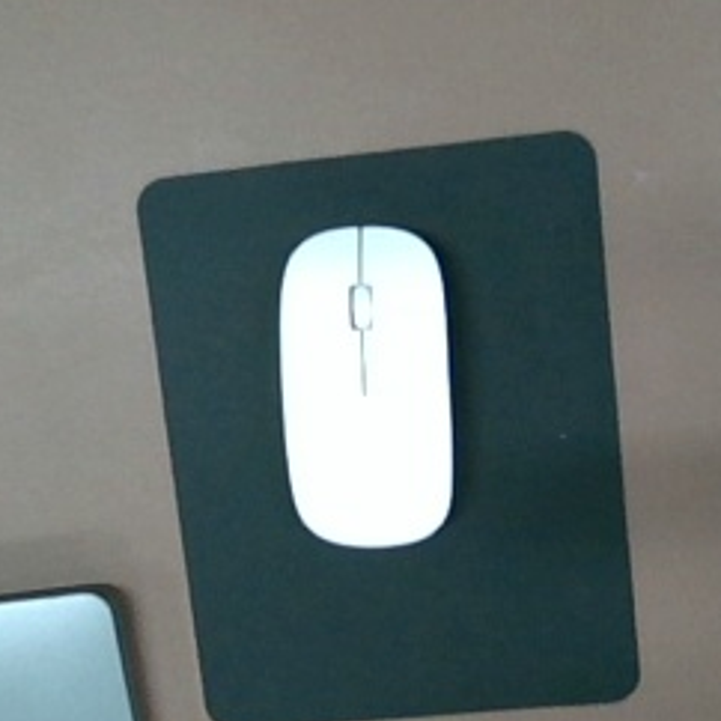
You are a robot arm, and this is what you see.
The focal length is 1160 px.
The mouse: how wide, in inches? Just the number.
2.3
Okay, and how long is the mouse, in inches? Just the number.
4.4
